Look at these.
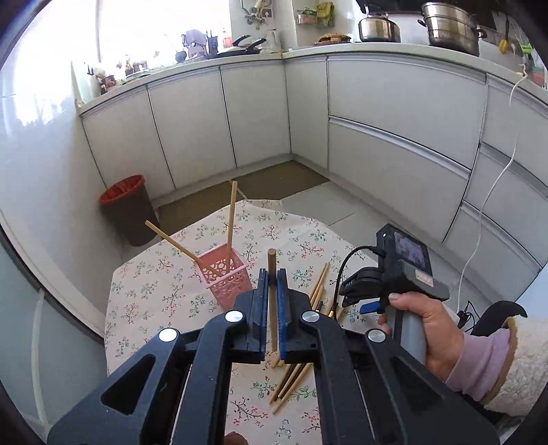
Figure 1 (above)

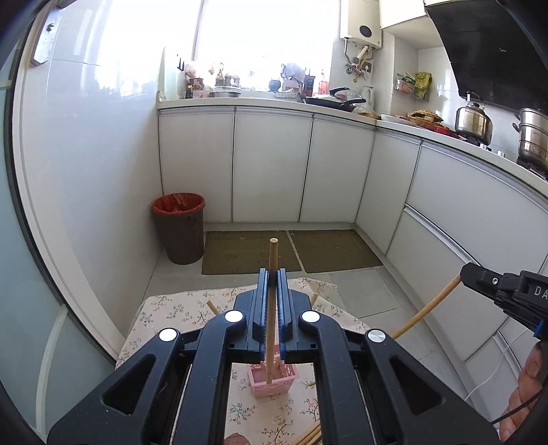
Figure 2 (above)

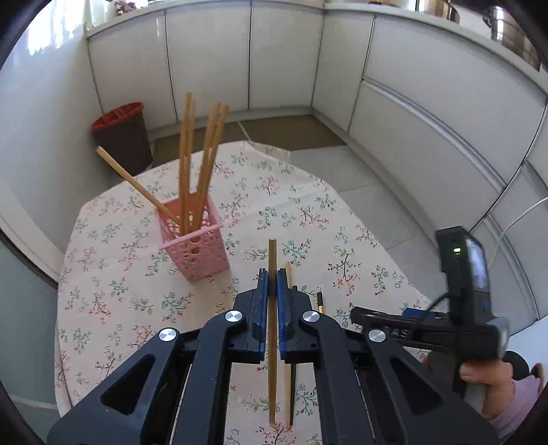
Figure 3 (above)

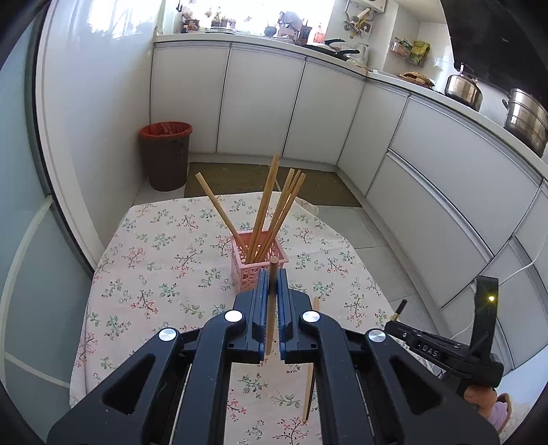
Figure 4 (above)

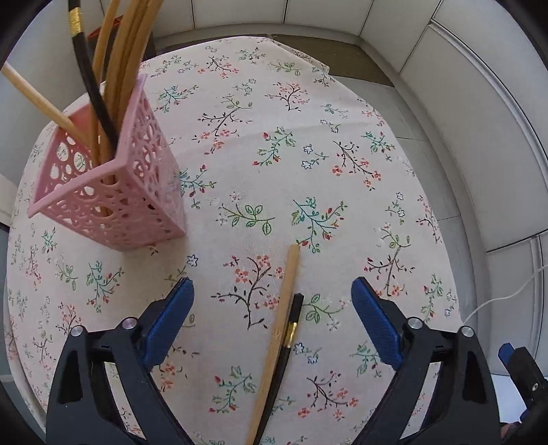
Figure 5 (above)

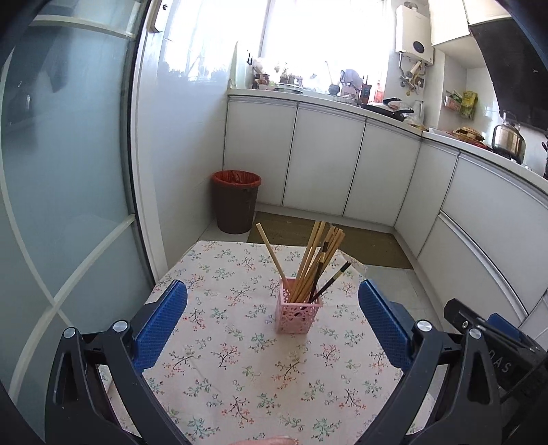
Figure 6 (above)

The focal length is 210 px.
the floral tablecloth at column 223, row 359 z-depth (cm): 32.6
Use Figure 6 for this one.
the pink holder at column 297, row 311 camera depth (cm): 36.5
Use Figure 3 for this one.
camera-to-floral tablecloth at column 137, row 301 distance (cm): 25.5
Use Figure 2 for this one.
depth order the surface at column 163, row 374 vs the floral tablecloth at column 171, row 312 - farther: floral tablecloth at column 171, row 312
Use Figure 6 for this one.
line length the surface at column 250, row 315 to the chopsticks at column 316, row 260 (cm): 18.9
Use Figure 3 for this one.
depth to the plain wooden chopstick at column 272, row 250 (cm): 13.2
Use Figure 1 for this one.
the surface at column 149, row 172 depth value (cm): 102.0
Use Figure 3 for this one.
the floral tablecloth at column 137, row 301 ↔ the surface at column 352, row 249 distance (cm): 35.7
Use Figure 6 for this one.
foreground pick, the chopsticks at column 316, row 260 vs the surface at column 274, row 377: surface at column 274, row 377
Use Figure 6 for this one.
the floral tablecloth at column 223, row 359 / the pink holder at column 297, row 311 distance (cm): 16.9
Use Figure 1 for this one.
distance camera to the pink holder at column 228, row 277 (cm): 31.4
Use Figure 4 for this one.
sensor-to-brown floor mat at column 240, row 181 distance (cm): 113.0
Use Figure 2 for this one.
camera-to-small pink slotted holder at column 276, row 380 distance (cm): 26.1
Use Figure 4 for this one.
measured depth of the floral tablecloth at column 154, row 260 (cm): 37.8
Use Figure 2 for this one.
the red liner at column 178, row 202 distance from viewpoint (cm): 102.7
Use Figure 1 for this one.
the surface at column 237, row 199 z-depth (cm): 116.9
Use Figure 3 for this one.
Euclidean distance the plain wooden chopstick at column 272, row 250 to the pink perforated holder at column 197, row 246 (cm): 13.8
